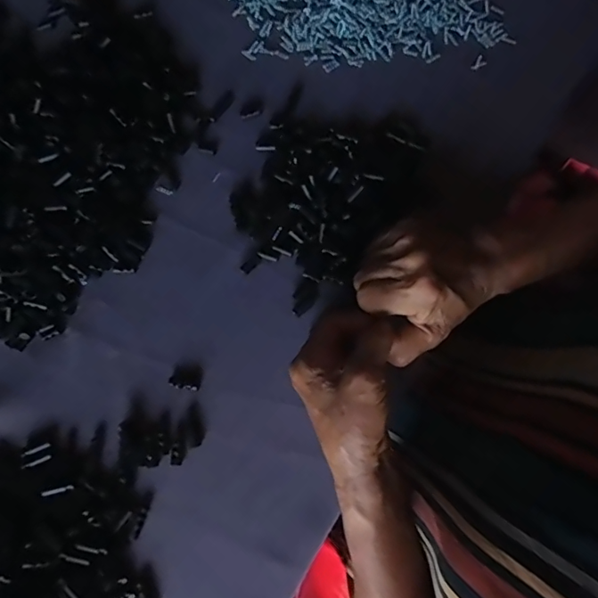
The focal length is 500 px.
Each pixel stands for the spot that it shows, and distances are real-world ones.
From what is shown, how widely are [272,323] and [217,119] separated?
0.191m

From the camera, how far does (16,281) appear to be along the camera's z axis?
15.99 inches

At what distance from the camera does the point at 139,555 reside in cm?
39.3

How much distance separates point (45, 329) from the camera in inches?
16.57

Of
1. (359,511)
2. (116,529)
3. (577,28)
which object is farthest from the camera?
(577,28)

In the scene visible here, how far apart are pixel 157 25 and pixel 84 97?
0.105 metres

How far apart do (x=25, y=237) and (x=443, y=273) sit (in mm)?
323

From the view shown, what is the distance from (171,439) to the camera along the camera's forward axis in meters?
0.403

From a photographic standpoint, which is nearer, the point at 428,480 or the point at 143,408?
the point at 428,480

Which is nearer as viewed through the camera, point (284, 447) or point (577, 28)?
point (284, 447)

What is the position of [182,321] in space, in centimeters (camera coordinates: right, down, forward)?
(-9.7, 1.8, 42.0)

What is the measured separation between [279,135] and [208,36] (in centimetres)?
12.6

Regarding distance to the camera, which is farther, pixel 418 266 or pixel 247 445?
pixel 247 445

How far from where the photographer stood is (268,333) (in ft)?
1.352

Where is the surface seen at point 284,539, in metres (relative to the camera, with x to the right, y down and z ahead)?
(-0.011, 0.185, 0.394)

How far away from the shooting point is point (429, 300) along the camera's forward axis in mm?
327

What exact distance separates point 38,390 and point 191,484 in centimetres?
14.9

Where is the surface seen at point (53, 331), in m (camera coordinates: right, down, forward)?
(-0.204, 0.027, 0.422)

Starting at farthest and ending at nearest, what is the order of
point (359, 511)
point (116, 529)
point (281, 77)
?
point (281, 77)
point (116, 529)
point (359, 511)

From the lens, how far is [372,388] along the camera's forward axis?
30.8 cm

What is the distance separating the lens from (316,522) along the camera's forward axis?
1.297 feet

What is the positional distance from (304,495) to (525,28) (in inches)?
20.99

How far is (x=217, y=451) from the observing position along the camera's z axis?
405 millimetres
